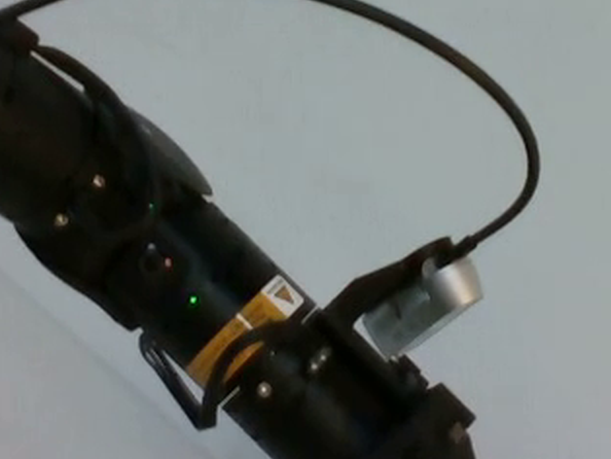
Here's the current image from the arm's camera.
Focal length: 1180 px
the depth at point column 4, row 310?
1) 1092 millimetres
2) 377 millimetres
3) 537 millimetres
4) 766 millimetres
1
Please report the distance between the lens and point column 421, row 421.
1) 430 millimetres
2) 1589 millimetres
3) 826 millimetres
1
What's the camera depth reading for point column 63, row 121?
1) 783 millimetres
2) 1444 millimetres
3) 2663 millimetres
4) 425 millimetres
4
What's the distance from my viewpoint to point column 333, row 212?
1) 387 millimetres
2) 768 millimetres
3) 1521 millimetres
2
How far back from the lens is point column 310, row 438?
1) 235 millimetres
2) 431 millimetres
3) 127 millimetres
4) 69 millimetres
2
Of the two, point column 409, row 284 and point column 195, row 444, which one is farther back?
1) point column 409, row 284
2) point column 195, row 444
2
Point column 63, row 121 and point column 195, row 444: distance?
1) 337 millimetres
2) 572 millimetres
2
